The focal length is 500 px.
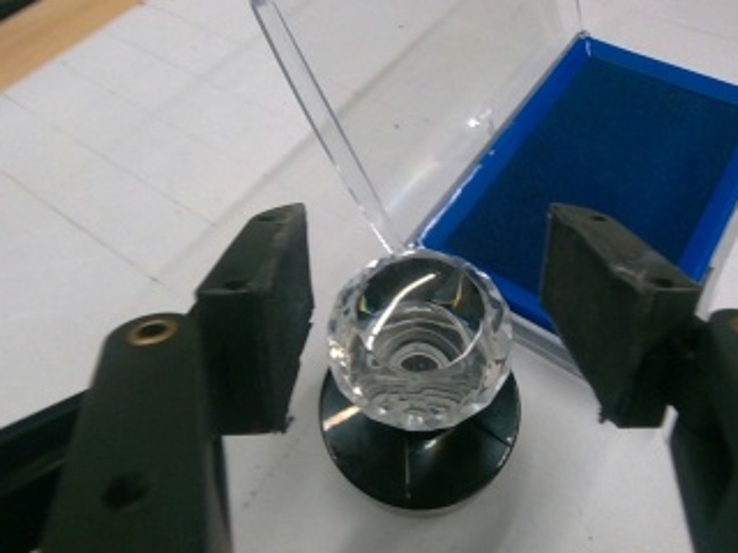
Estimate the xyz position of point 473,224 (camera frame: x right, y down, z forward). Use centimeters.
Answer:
(3.6, -1.8, 16.7)

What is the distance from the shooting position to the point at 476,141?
0.208 meters

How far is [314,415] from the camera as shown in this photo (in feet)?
0.512

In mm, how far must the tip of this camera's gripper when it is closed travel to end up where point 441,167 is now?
104

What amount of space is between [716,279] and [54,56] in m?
0.329

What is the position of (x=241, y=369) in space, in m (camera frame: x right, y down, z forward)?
(-0.019, 0.014, 0.078)

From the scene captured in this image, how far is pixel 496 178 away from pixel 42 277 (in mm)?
174

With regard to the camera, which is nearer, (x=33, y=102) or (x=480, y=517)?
(x=480, y=517)

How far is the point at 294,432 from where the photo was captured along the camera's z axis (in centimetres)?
15.4

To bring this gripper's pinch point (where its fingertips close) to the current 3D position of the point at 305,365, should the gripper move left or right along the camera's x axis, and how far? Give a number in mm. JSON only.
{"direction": "left", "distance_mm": 32}

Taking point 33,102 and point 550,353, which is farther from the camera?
point 33,102

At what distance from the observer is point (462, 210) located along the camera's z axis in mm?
170

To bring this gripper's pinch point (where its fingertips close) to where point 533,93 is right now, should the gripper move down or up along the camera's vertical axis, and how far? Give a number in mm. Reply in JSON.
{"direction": "up", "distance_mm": 68}

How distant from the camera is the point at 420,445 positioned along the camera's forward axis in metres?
0.125

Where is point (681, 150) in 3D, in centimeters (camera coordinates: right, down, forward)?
(11.4, -4.6, 17.4)

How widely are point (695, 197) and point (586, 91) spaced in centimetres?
6.2

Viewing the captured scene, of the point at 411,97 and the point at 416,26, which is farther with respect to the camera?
the point at 416,26

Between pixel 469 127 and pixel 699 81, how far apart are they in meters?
0.092

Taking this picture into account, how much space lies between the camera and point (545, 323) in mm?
147

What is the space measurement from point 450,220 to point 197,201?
0.106 m

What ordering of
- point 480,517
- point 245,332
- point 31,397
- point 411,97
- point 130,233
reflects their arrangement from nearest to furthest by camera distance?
point 245,332 → point 480,517 → point 31,397 → point 130,233 → point 411,97

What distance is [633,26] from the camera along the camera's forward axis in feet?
0.774

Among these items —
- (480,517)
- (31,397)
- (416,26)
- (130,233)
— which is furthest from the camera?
(416,26)

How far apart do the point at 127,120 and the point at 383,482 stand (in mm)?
205

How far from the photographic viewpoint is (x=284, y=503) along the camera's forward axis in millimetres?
144

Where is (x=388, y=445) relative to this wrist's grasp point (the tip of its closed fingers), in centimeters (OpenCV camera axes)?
(-0.7, 4.7, 1.8)

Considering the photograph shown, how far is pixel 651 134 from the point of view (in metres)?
0.180
